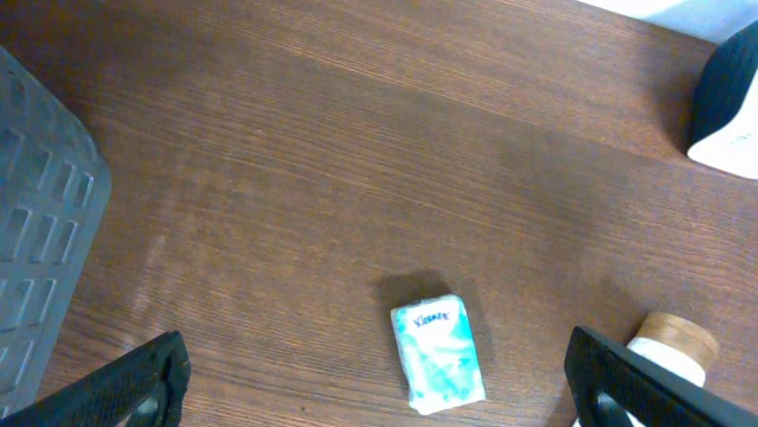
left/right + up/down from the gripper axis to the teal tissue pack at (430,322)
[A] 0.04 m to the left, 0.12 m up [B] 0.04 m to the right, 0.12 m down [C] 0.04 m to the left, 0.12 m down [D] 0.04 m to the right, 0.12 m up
[B] 0.04 m to the right, 0.12 m down
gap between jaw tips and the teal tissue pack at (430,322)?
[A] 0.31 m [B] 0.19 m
[B] 0.19 m
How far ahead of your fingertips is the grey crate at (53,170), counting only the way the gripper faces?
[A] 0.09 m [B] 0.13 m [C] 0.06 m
[B] 0.13 m
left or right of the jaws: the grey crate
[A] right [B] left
[B] left
